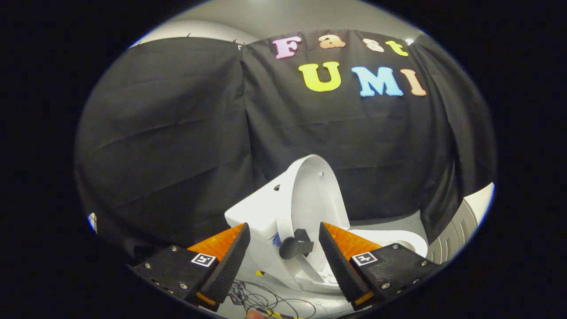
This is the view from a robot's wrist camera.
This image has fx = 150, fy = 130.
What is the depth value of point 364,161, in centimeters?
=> It's 91.7 cm away.
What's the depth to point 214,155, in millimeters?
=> Roughly 883 mm from the viewpoint.
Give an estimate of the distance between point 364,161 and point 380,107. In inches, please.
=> It's about 18.2 in.
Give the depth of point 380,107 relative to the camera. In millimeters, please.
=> The depth is 796 mm.
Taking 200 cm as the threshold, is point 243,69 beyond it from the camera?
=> no
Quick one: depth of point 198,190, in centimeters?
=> Estimated at 76.8 cm.
